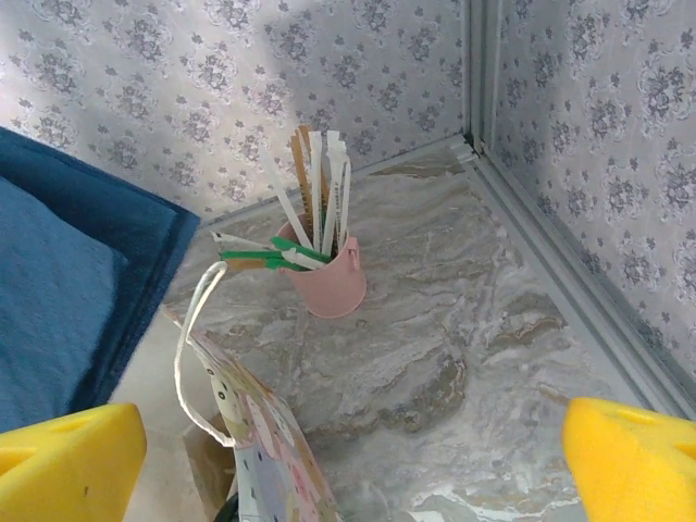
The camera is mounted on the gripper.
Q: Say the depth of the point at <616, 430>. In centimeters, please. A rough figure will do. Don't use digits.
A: Eight centimetres.
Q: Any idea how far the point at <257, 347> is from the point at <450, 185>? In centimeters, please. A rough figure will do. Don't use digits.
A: Thirty-eight centimetres.
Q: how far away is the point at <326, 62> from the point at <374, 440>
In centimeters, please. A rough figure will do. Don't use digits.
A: Fifty centimetres.
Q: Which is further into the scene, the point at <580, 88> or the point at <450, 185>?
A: The point at <450, 185>.
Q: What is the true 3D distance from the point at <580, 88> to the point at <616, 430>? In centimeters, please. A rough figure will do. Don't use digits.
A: Fifty centimetres.
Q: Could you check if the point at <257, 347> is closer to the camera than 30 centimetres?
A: No.
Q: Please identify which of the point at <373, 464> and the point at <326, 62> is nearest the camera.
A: The point at <373, 464>.
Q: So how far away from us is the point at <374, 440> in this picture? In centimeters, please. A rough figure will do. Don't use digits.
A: Forty-seven centimetres.
